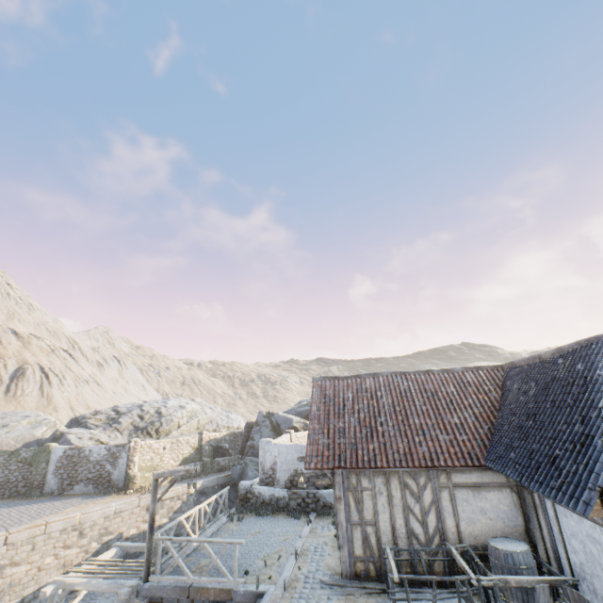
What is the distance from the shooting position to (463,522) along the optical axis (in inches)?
338

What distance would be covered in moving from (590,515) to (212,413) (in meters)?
37.0

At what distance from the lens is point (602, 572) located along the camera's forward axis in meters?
5.84

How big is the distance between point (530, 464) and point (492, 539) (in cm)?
297

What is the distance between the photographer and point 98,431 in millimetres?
26906

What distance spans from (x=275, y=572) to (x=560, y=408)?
30.8ft

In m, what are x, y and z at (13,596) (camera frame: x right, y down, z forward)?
(-12.83, 13.16, 13.44)

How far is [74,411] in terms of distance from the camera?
48.5 metres

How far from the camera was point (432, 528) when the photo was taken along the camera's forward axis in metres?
8.69

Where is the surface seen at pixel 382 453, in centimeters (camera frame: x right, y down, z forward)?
(257, 485, 962)

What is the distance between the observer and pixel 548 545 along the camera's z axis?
7.58 metres

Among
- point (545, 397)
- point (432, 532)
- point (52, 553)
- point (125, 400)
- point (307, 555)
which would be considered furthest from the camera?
point (125, 400)

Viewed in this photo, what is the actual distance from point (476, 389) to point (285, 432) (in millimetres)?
15010

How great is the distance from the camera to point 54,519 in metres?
15.1

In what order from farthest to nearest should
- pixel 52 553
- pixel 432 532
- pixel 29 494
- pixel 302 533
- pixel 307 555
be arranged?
pixel 29 494
pixel 52 553
pixel 302 533
pixel 307 555
pixel 432 532

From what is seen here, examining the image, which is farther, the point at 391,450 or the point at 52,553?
the point at 52,553

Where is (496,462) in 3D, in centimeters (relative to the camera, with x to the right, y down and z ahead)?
(533, 440, 827)

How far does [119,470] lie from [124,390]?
210ft

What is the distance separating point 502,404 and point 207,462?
23.1 meters

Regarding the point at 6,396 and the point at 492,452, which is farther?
the point at 6,396

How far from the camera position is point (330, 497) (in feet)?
47.2

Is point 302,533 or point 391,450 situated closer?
point 391,450

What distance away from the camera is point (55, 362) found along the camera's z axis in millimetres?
57250
